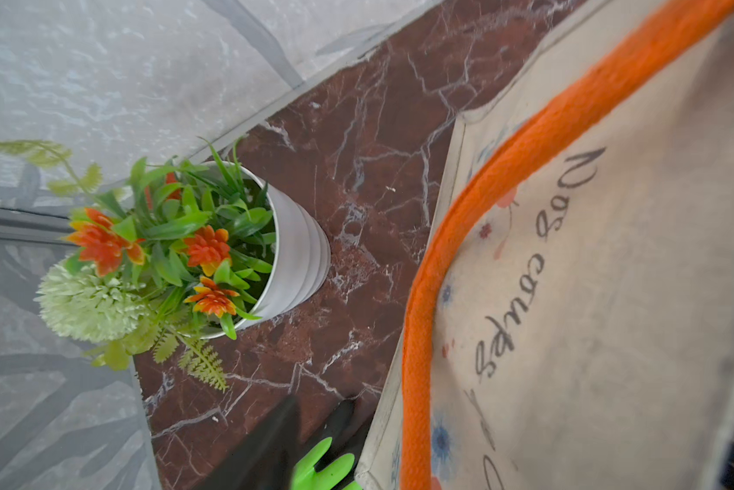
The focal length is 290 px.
Relative to the gripper, the canvas bag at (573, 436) is on the right.
The range from the camera to the canvas bag is 7.1 centimeters.
